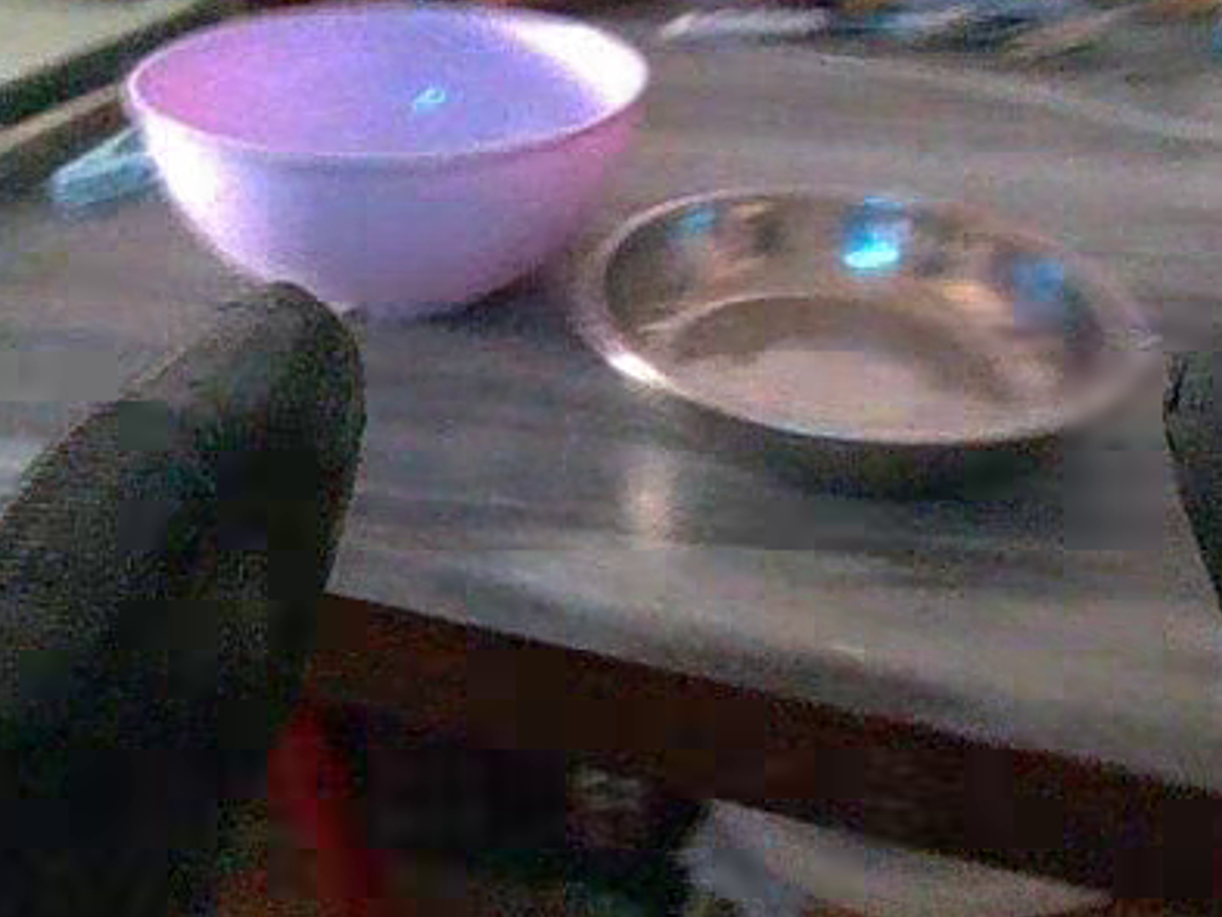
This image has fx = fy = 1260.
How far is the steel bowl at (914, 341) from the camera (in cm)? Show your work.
True size ≈ 13.7 cm
Edges: (589, 341), (1152, 341)
Apparent size = 1152 − 589 = 563 px
Distance from the camera = focal length × true size ÷ apparent size = 1260 × 13.7 ÷ 563 = 30.7 cm
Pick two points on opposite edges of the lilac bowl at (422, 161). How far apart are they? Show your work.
True size ≈ 11.7 cm
Edges: (157, 161), (614, 161)
Apparent size = 614 − 157 = 457 px
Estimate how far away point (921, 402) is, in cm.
30.4
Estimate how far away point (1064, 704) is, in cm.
23.0
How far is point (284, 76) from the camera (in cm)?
39.8
